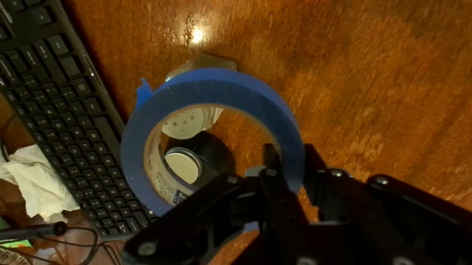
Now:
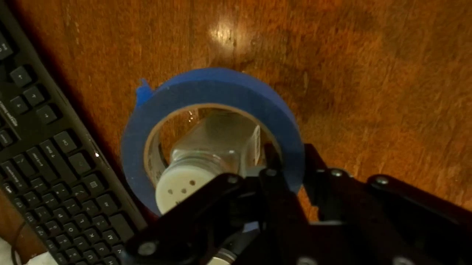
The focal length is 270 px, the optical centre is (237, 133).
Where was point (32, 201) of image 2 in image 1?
[23, 95]
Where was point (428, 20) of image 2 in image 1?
out of view
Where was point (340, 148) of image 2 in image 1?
[289, 83]
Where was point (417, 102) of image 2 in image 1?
[352, 53]
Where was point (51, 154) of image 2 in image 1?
[44, 54]
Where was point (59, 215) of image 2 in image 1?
[48, 111]
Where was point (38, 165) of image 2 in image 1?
[31, 62]
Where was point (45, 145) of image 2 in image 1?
[39, 45]
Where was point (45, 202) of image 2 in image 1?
[36, 98]
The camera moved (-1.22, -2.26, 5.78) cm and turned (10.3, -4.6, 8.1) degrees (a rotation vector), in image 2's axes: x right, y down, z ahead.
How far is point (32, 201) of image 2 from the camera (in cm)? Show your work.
Same point in image 1: (23, 95)
Lens distortion: small
With the camera's turn undone = (23, 95) rotated by (-10.3, 4.6, -8.1) degrees = (56, 172)
Shift in y = 172 - 201 = -29 px
Pixels from centre = 172 - 133 = 39 px
Depth = (focal length · move down - pixels from centre · move ahead) / shift = (270 · (-2.26) - 39 · 5.78) / (-29) = (-610.2 - 225.42) / (-29) = -835.62 / (-29) = 28.8 cm
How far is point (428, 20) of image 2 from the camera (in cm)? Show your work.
Same point in image 1: out of view, so can't triangulate
Depth ≈ 17.7 cm
